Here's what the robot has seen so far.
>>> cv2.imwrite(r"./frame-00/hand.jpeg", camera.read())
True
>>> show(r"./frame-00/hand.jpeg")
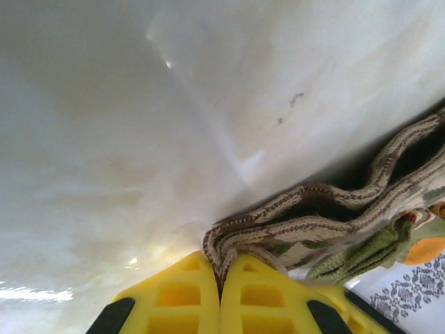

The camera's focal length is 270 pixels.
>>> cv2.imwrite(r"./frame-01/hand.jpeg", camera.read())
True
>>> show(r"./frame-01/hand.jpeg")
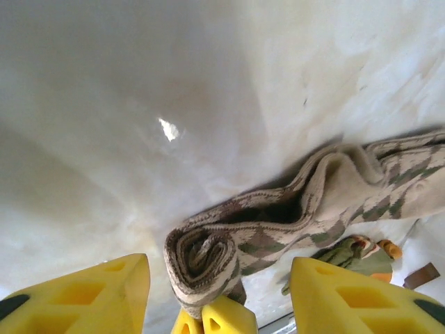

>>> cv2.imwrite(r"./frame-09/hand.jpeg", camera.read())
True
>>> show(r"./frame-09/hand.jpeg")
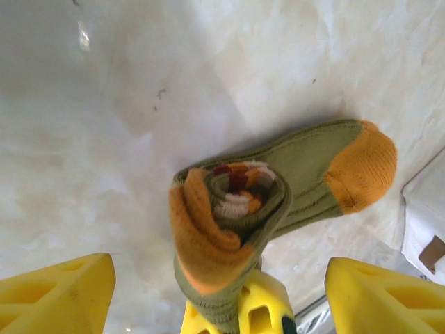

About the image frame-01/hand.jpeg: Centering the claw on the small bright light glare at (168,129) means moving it 0.6 in to the left and 1.8 in up.
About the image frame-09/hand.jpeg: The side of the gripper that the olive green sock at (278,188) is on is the right.
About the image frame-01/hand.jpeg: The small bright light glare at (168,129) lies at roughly 3.3 in from the camera.
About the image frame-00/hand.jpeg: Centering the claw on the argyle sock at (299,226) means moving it 1.0 in to the right and 0.6 in up.
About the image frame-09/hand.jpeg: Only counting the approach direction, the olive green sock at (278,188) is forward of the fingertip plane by 1.2 in.
